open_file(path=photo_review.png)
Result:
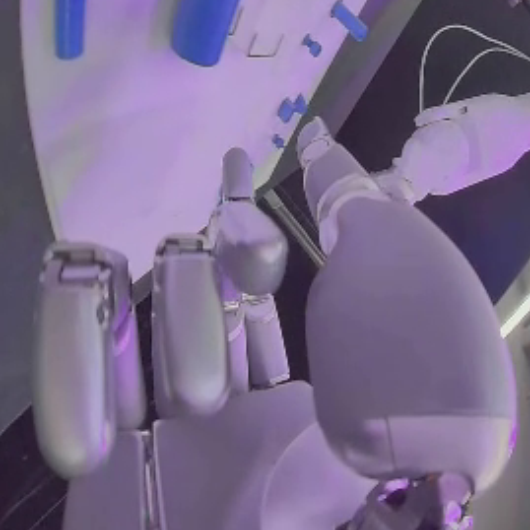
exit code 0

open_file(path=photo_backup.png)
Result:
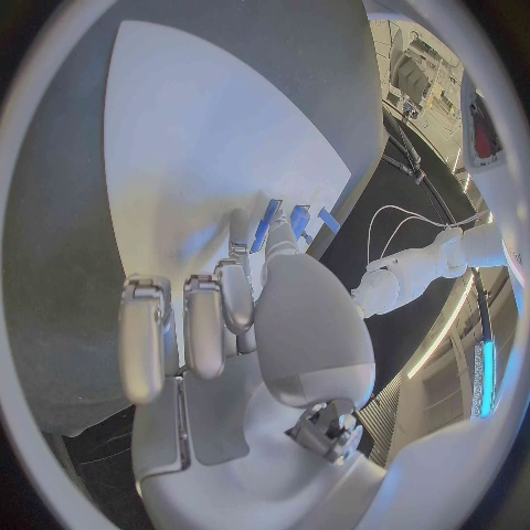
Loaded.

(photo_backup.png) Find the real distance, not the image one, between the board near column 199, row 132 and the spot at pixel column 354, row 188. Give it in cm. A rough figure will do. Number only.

47

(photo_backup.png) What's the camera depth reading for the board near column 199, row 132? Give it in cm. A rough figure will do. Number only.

6

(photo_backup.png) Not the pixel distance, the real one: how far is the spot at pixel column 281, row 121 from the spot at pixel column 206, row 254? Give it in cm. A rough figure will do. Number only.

11

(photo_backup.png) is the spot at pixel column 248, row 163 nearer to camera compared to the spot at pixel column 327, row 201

Yep

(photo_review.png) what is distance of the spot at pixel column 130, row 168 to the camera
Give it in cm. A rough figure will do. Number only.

19

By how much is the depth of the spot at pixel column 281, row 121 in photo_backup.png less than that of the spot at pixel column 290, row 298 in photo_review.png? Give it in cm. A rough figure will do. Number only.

93

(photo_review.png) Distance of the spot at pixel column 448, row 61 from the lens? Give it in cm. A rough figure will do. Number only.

52

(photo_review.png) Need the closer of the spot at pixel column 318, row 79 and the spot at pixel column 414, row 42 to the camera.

spot at pixel column 318, row 79

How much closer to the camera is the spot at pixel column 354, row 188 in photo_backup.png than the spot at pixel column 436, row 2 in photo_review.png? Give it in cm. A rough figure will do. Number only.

8

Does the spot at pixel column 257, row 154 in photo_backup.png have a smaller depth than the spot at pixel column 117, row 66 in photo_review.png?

Yep

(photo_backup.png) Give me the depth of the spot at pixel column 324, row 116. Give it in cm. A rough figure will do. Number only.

11

